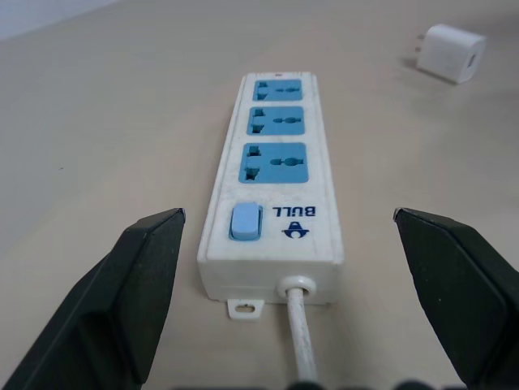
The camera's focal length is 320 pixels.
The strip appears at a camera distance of 14.2 cm.
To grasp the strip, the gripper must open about 5.5 cm.
